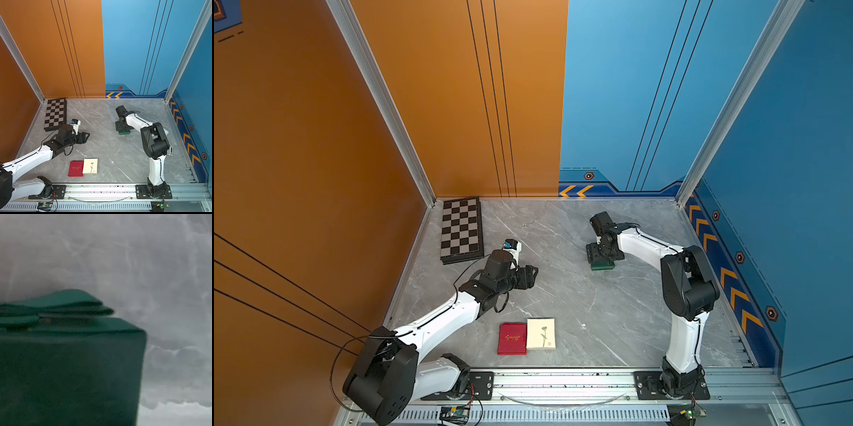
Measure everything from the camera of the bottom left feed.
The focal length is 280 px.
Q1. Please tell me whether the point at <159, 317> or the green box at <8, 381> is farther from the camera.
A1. point at <159, 317>

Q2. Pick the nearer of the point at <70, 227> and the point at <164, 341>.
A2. point at <70, 227>

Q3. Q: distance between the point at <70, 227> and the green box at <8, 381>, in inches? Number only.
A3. 2.6

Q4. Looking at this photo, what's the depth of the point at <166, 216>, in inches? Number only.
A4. 5.2

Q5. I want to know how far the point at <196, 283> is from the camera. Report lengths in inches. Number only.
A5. 5.7

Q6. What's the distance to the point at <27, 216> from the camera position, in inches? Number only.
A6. 4.3

